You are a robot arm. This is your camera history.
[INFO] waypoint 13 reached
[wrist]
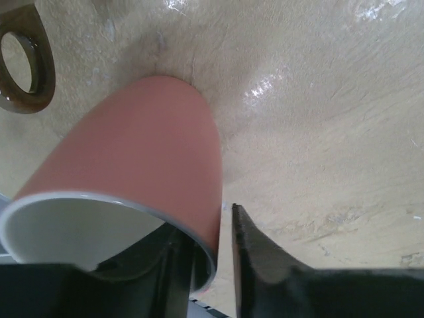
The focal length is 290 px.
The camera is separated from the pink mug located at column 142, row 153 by 10.3 cm.
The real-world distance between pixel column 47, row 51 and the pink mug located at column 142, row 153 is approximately 5.7 cm.
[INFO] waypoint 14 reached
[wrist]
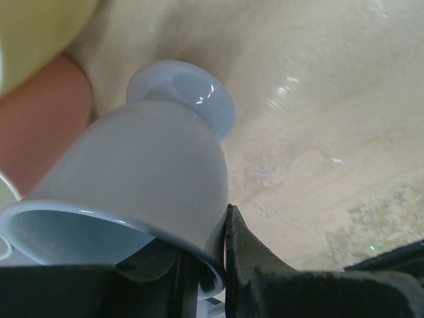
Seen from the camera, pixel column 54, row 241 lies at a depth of 12.6 cm.
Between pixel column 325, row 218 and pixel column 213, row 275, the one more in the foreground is pixel column 213, row 275.
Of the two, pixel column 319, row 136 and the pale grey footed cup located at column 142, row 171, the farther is pixel column 319, row 136.
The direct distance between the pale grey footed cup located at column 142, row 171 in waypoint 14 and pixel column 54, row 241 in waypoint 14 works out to 6.4 cm.
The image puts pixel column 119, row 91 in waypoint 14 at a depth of 21.4 cm.
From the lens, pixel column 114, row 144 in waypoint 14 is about 10.2 cm away.
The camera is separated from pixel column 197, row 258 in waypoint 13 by 12.0 cm.
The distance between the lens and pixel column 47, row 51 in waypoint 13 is 11.4 cm.
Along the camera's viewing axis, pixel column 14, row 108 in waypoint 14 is 14.6 cm out.
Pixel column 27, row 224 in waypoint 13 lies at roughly 11.2 cm from the camera.
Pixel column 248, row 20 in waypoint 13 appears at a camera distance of 14.5 cm.
